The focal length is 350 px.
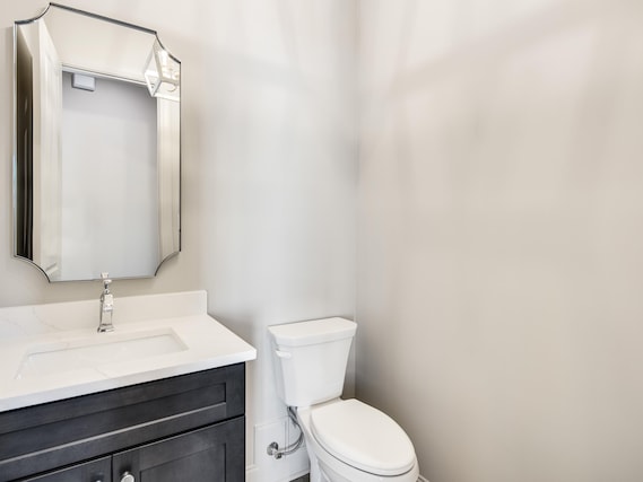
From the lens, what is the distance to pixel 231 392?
3.60 feet

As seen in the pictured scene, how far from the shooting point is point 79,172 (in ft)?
4.27

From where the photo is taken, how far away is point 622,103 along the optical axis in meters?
1.07

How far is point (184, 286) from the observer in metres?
1.54

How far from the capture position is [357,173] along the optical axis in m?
2.08

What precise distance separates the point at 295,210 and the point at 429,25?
108cm

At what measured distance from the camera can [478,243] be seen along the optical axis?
4.74ft

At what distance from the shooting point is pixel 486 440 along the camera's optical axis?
142 centimetres

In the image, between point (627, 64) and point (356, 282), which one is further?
point (356, 282)

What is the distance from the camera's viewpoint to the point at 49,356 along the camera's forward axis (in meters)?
1.16

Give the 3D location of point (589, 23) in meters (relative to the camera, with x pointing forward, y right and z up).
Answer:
(1.13, 0.84, 0.68)

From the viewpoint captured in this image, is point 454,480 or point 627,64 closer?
point 627,64

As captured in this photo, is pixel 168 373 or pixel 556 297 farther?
pixel 556 297

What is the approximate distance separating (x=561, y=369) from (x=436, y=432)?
658 millimetres

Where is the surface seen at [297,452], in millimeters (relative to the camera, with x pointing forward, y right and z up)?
(1849, -129, -1121)

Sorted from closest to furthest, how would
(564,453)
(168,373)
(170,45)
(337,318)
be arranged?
(168,373), (564,453), (170,45), (337,318)

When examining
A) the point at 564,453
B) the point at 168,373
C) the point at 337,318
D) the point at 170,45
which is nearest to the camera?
the point at 168,373

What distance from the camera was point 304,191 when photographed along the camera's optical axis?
1883mm

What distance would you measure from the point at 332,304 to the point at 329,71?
1317 mm

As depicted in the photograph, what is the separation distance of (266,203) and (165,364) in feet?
3.13

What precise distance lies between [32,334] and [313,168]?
1423 mm

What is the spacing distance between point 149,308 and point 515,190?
152cm

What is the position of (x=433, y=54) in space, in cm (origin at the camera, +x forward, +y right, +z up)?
(162, 51, 86)
